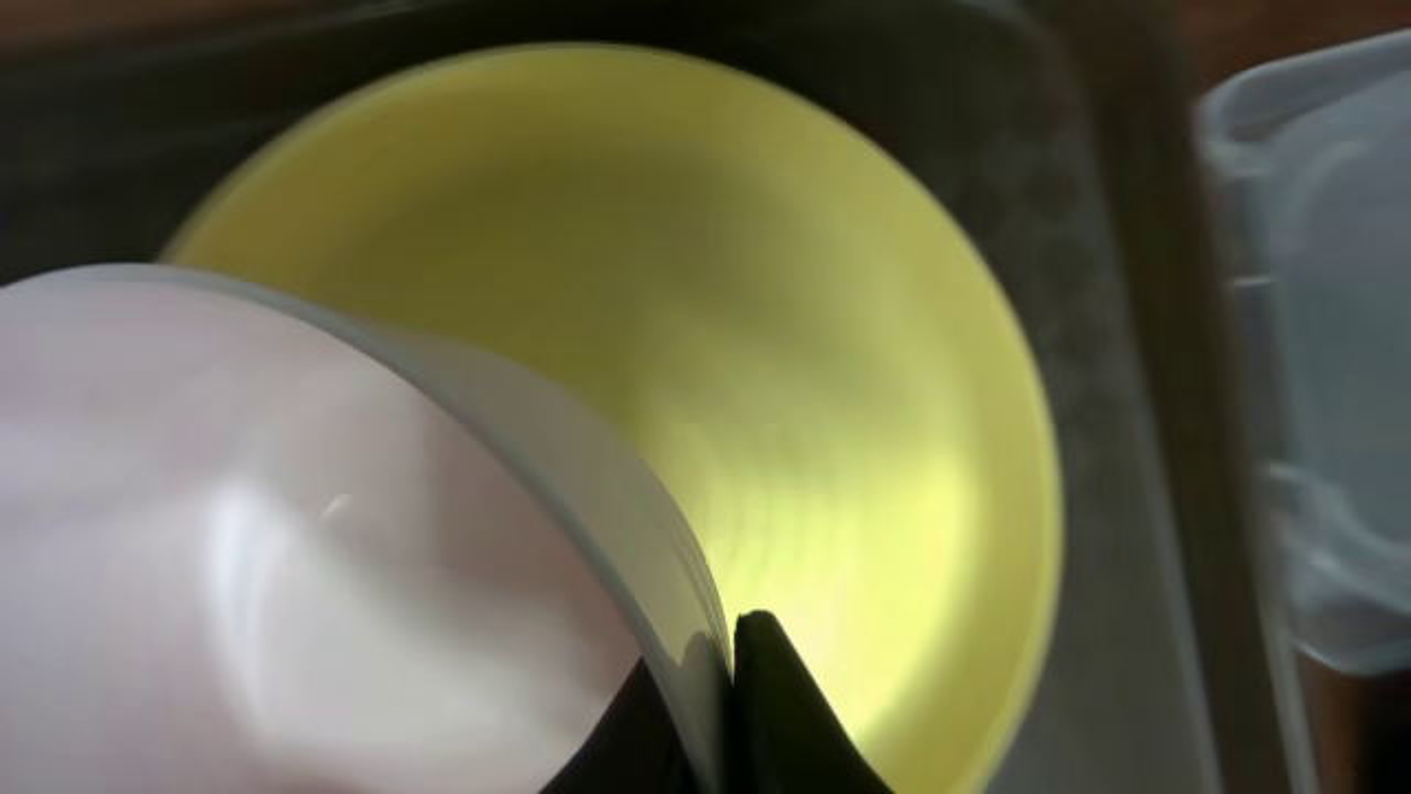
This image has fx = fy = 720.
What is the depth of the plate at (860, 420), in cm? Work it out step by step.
Physical size ≈ 16.8 cm
Opposite edges: (366, 89), (1054, 590)
Size in the image = √((1054 − 366)² + (590 − 89)²) = 851 px
Depth = focal length × physical size / size in the image = 720 × 16.8 / 851 = 14.2 cm
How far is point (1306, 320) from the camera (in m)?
0.161
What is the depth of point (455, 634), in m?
0.127
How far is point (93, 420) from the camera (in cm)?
10.5
